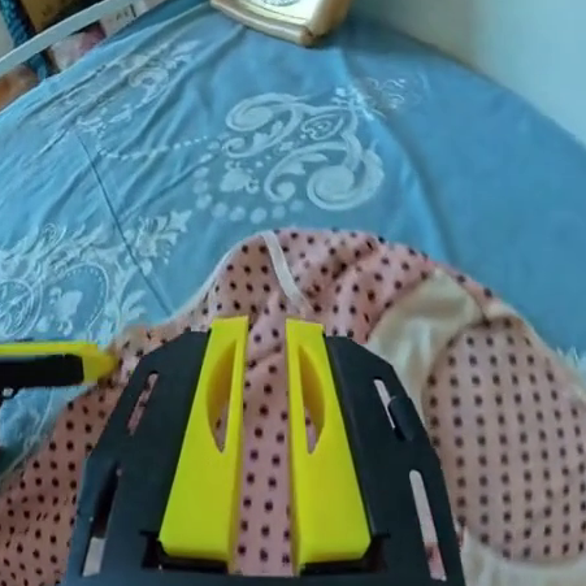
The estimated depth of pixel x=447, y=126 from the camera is 537 mm.
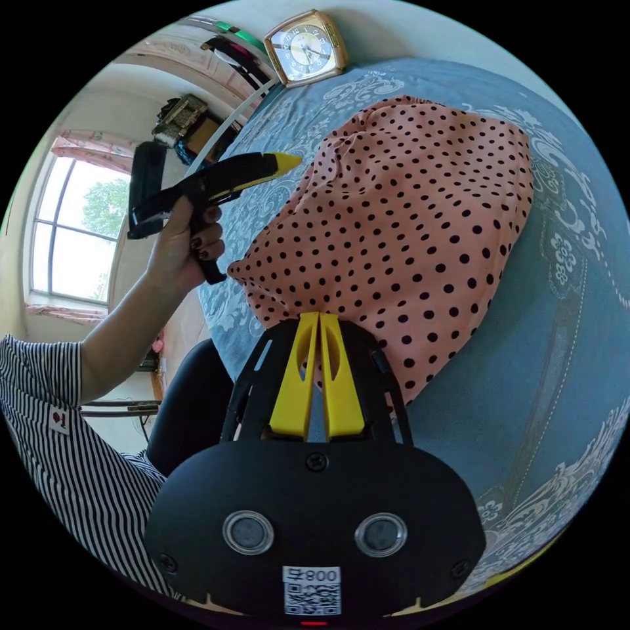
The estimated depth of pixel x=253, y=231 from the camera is 393 mm.
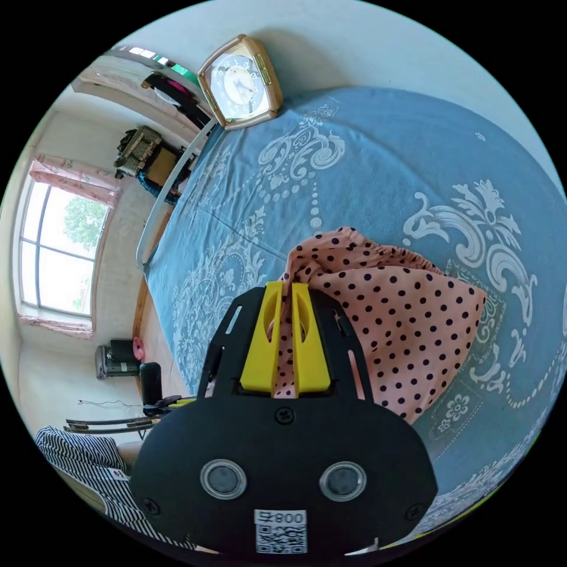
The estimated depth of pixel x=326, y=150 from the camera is 327 mm.
